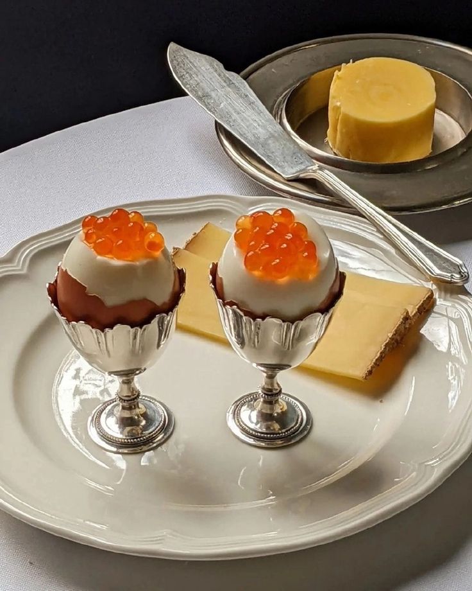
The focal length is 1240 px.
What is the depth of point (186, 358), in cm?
47.6
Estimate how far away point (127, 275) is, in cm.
40.4
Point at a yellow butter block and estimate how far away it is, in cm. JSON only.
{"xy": [381, 111], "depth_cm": 59.1}
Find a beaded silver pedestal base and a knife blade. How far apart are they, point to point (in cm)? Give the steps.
Beaded silver pedestal base: pixel (269, 419), depth ≈ 44.5 cm
Knife blade: pixel (236, 109), depth ≈ 59.9 cm
Gap in the image plane ≈ 13.5 cm
Depth gap = 59.9 - 44.5 = 15.4 cm
Distance = √(gap in the image plane² + depth gap²) = √(13.5² + 15.4²) = 20.5 cm
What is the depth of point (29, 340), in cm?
47.8
